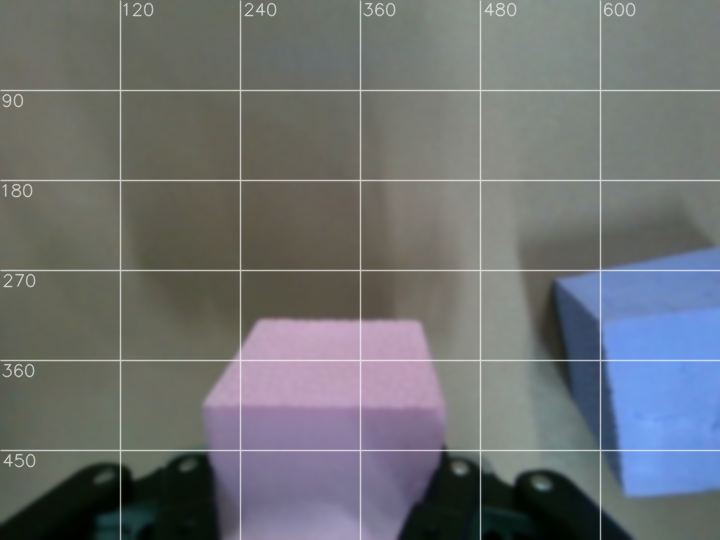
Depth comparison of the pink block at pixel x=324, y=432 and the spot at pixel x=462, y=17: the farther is the spot at pixel x=462, y=17.
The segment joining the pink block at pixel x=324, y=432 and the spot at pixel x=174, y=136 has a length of 15 centimetres.
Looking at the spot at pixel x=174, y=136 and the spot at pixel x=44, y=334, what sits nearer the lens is the spot at pixel x=174, y=136.
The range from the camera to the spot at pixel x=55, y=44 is 19 centimetres.
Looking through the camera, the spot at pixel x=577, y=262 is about 18 centimetres away.
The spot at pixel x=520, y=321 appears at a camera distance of 19 centimetres.
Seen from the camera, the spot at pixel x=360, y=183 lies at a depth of 19 centimetres.
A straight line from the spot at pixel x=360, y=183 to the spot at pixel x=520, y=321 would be 9 centimetres long.
